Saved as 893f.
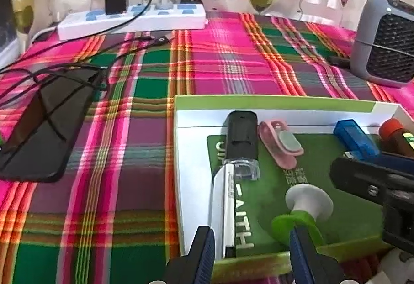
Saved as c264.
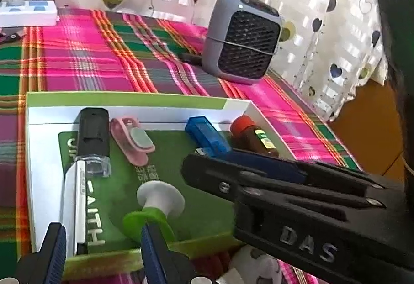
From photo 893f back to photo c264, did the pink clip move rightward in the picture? No
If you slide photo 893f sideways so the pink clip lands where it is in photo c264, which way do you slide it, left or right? Left
